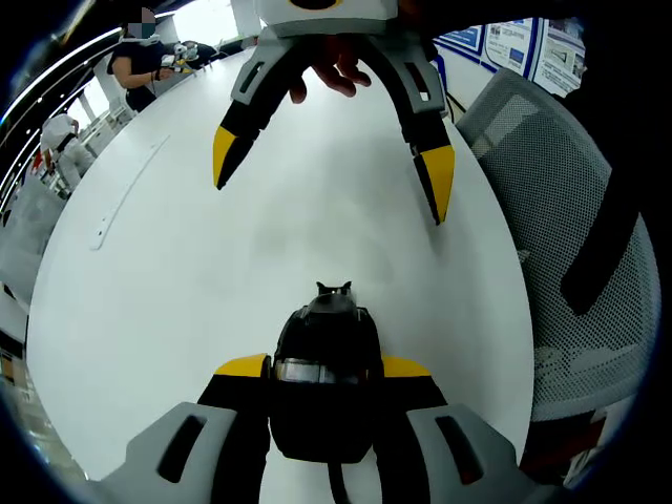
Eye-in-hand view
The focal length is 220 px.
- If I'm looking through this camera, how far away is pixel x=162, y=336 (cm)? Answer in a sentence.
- Relative to the camera, pixel x=162, y=336 sits at a depth of 16 centimetres.
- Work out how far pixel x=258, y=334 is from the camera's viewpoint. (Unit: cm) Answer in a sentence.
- From the viewpoint of this photo, pixel x=258, y=334 is 16 centimetres away.
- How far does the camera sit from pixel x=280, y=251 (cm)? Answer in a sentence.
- In camera coordinates, pixel x=280, y=251 has a depth of 20 centimetres.
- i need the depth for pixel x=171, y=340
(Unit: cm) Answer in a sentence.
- In camera coordinates, pixel x=171, y=340 has a depth of 16 centimetres.
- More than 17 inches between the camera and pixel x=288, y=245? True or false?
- false
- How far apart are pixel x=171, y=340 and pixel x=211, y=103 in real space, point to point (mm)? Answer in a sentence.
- Pixel x=171, y=340 and pixel x=211, y=103 are 565 millimetres apart.
